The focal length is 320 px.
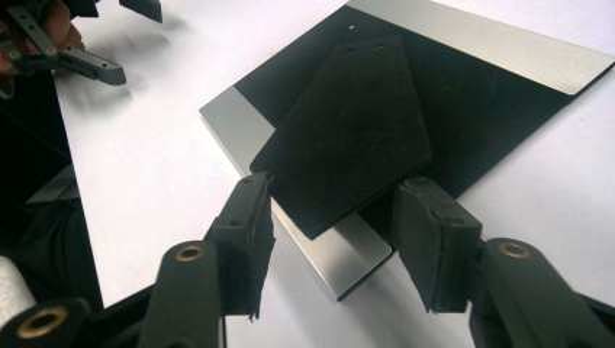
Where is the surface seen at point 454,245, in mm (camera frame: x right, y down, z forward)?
(32, 15, 67)

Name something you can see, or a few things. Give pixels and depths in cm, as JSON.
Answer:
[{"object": "black-and-silver plate", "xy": [501, 47], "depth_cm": 16.7}]

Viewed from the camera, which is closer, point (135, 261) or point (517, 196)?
point (517, 196)

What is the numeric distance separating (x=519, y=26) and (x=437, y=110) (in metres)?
0.07

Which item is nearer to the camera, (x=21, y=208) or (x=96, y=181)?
(x=96, y=181)

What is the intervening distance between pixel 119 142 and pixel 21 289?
0.16 meters

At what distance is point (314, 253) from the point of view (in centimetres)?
13.8

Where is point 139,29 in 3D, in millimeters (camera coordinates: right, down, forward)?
(-176, -152, 330)

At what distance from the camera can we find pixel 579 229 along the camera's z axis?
111mm

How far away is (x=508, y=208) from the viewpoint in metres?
0.12

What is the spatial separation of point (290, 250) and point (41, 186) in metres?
1.48

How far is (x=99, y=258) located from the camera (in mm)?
177

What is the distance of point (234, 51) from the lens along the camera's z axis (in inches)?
9.84

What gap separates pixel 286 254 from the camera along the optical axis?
0.14m

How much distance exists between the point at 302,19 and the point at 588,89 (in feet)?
0.61

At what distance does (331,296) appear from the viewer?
125mm

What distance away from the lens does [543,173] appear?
12.5 centimetres

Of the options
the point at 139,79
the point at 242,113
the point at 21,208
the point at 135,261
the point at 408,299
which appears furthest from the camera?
the point at 21,208
